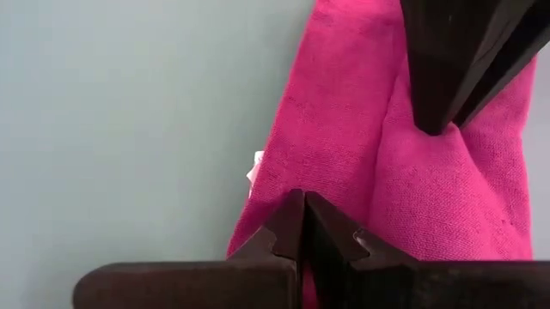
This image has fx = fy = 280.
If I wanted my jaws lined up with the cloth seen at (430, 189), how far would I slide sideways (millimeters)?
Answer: About 43 mm right.
